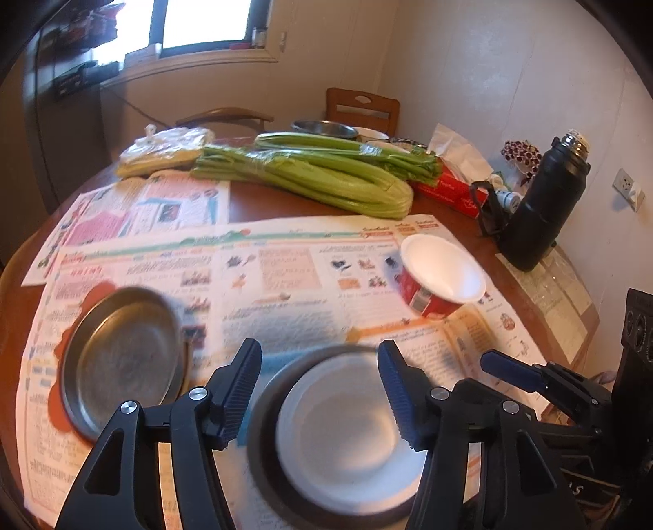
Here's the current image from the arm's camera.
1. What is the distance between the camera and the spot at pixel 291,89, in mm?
About 1042 millimetres from the camera.
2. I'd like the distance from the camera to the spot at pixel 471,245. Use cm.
Approximately 39.6 centimetres.
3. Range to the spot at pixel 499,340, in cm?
That's 25.8 centimetres.
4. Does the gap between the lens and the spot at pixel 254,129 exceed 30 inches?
Yes.
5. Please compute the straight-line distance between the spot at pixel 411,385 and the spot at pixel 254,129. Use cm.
approx 136.4 centimetres
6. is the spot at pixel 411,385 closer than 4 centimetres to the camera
No.
